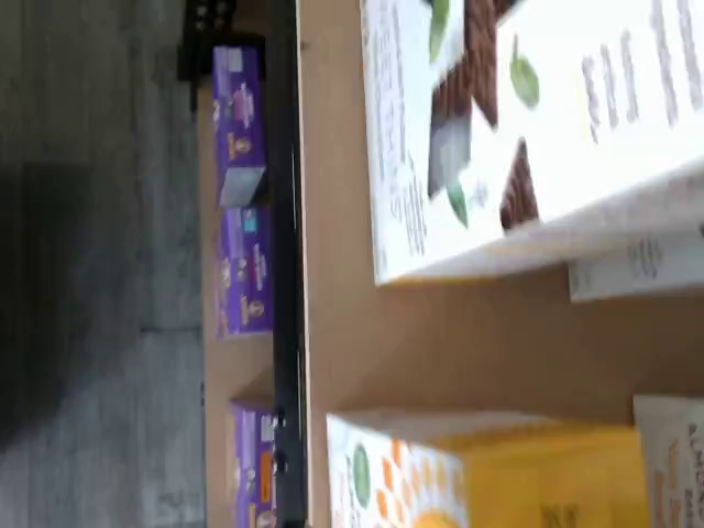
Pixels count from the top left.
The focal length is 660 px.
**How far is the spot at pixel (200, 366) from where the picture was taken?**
95.3 cm.

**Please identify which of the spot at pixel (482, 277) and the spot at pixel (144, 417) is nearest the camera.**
The spot at pixel (482, 277).

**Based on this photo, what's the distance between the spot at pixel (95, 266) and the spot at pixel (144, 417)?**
22.1 cm.

